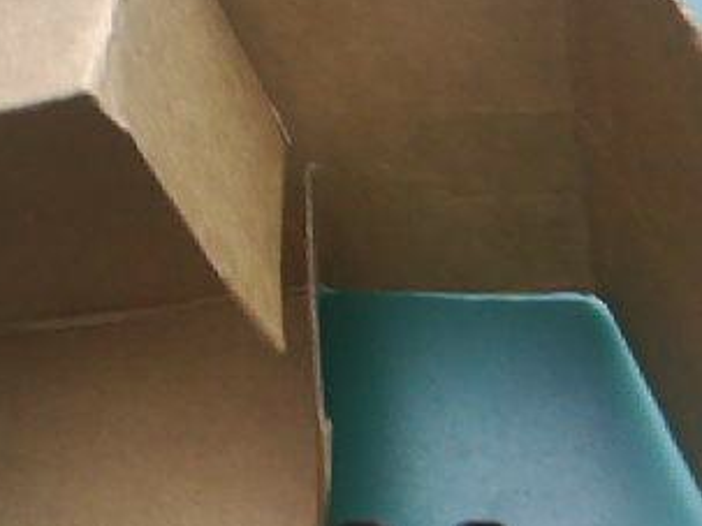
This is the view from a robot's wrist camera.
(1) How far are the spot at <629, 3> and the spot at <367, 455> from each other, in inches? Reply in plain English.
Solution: About 7.8 inches.
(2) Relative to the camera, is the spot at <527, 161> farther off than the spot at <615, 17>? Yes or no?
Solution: Yes.
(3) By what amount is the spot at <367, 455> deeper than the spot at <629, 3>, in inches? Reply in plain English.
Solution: The spot at <367, 455> is 5.3 inches farther back.
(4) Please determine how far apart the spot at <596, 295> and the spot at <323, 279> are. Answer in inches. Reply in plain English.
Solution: 4.0 inches or so.
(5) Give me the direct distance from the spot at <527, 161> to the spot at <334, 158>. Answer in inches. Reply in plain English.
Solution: My estimate is 2.4 inches.
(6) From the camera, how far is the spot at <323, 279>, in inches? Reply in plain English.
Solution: The depth is 17.1 inches.
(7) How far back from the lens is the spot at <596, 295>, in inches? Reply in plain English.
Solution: Depth: 16.5 inches.
